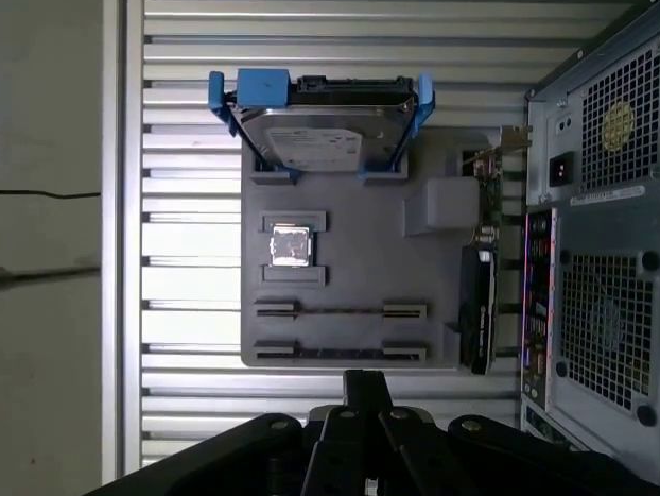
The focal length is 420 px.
- point (x=165, y=379) depth: 377 mm.
- the hard drive at pixel (x=325, y=143) z distance from camera: 278 mm.
- farther of point (x=437, y=263) and point (x=91, y=241): Point (x=91, y=241).
- the grey tray at pixel (x=361, y=261) z distance from camera: 366 mm.
- point-to-point distance the grey tray at pixel (x=361, y=261)–the hard drive at pixel (x=325, y=143): 123 mm.
- the ram at pixel (x=340, y=353) camera range: 366 mm.
- point (x=289, y=156) distance from lens: 310 mm.
- point (x=168, y=311) / the ram at pixel (x=340, y=353) distance: 158 mm.
